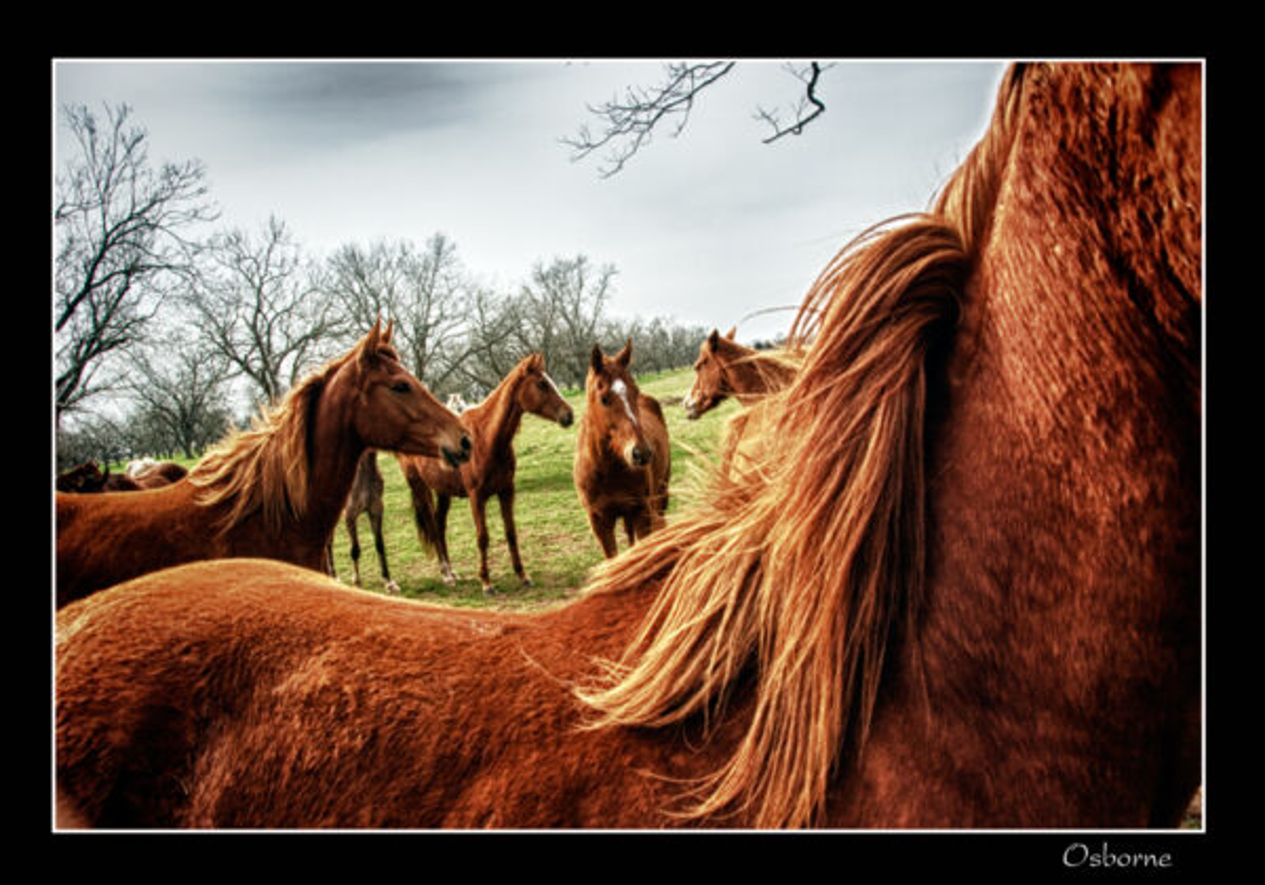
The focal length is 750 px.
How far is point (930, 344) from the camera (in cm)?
86.4
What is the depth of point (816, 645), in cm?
85.1
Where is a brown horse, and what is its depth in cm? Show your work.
Pixel: (791, 586)
Edges: (91, 822), (1196, 392)
Size in the image = √((1196 − 91)² + (822 − 392)²) = 1186 px
Actual size ≈ 135.0 cm
Distance = focal length × actual size / size in the image = 750 × 135.0 / 1186 = 85.4 cm
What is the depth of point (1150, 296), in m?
0.733
